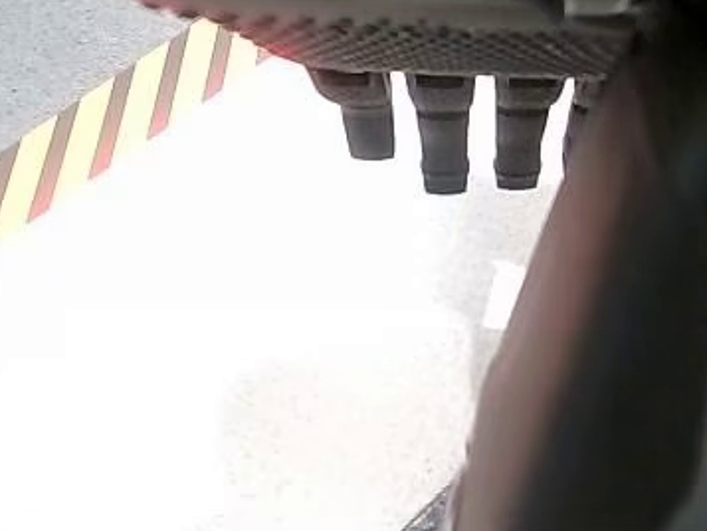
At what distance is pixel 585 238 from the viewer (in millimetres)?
62

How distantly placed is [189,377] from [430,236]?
8.73 inches

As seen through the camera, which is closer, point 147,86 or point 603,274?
point 603,274

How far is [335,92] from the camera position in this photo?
0.15 metres

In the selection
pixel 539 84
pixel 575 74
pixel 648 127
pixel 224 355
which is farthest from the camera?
pixel 224 355

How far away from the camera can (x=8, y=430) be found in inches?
21.25

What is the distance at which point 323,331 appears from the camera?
1.671 feet

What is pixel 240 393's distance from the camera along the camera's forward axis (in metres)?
0.51

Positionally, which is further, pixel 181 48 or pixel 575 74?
pixel 181 48

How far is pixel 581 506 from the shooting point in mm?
79

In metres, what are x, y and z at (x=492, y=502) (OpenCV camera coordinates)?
(0.021, 0.036, 0.092)

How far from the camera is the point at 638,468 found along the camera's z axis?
0.07 m

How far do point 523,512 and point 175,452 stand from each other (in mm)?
463

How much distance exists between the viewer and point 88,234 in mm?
574

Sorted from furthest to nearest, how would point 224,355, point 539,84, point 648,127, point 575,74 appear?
point 224,355 → point 539,84 → point 575,74 → point 648,127

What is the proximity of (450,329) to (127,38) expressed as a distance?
41.5cm

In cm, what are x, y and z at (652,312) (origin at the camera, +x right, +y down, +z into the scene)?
(3.0, 0.5, 5.8)

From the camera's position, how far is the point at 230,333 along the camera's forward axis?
524 millimetres

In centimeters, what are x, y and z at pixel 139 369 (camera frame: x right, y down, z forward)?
(-16.4, 8.1, 53.2)

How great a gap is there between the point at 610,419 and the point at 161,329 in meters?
0.51

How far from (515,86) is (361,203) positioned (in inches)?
15.97

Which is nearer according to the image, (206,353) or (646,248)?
(646,248)

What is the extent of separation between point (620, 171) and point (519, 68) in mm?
33
